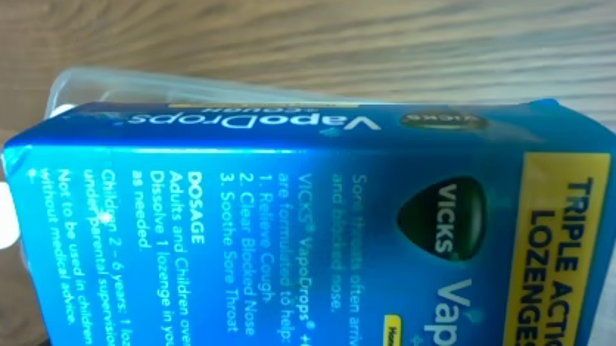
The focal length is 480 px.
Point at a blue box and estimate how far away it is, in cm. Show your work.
Location: (317, 267)
Endpoints: (30, 267), (608, 264)
Size in pixels = sqrt((608 - 30)**2 + (267 - 264)**2) = 578 px
Physical size ~ 7.3 cm
Distance from the camera = focal length * physical size / size in pixels = 480 * 7.3 / 578 = 6.1 cm
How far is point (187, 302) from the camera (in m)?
0.06
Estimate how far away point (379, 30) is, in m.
0.33
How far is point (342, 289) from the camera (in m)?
0.06
